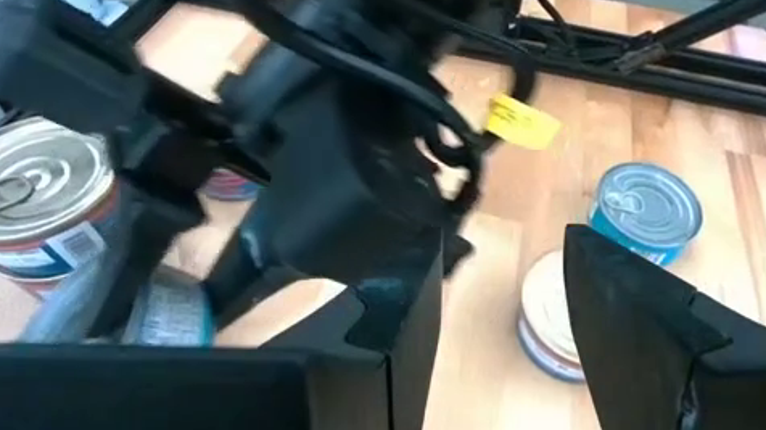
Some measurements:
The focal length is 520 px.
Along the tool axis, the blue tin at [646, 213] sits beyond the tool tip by 28.3 cm.
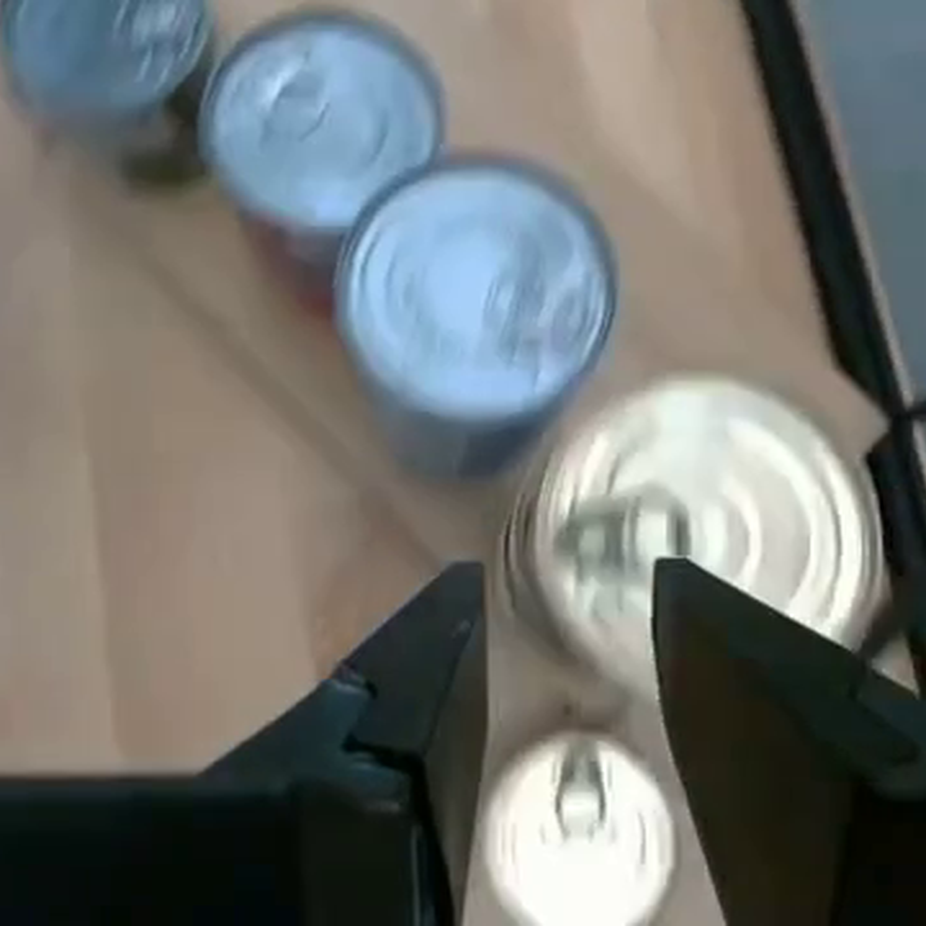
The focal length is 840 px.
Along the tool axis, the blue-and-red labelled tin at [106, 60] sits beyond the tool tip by 27.4 cm.
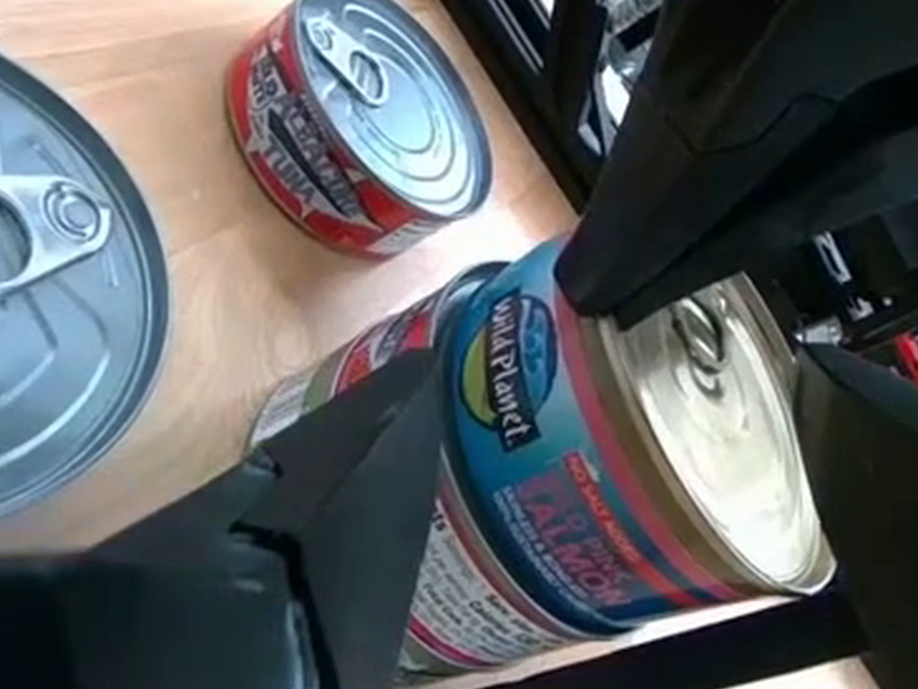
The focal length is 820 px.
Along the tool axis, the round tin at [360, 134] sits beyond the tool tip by 13.7 cm.
